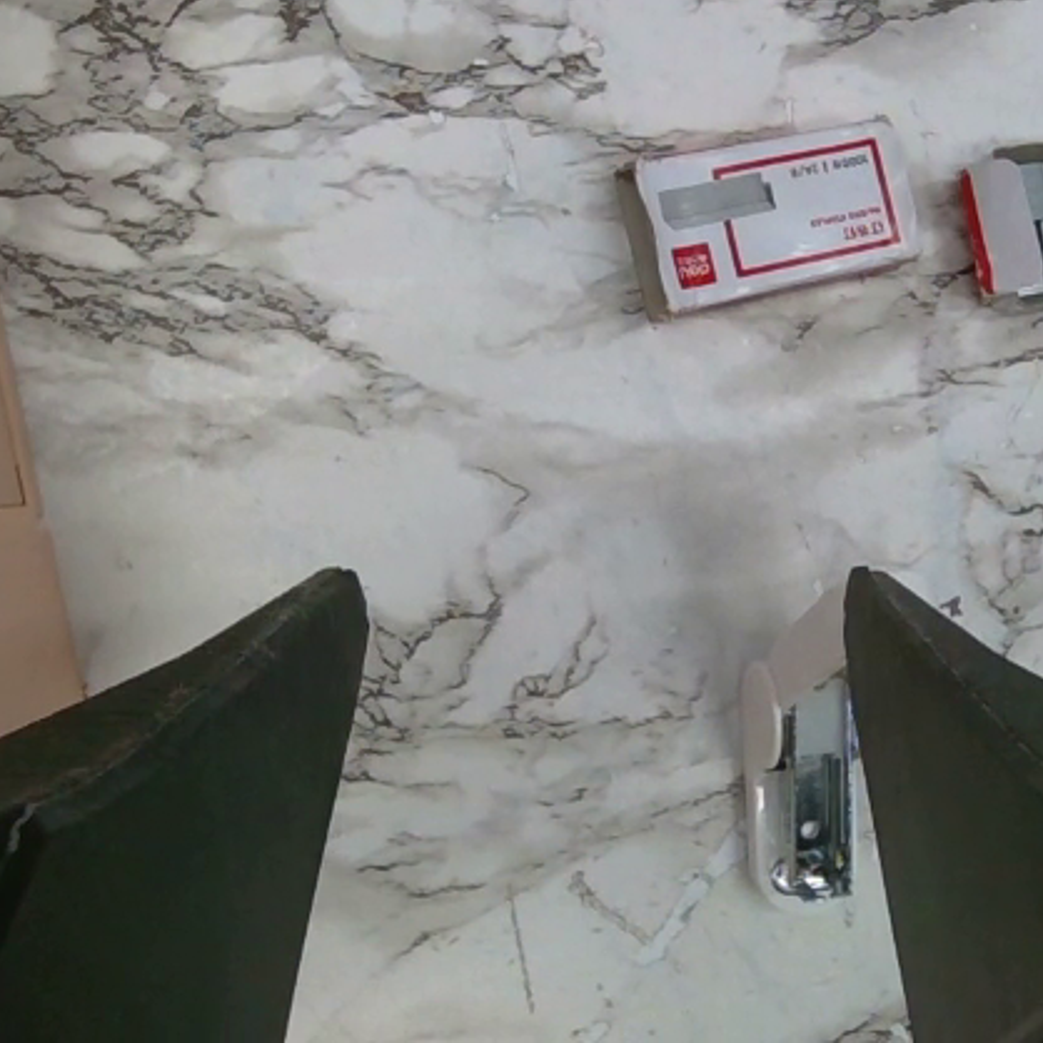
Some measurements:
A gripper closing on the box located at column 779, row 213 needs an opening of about 37 millimetres.
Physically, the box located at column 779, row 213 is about 70 millimetres in length.
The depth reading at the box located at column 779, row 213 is 263 millimetres.
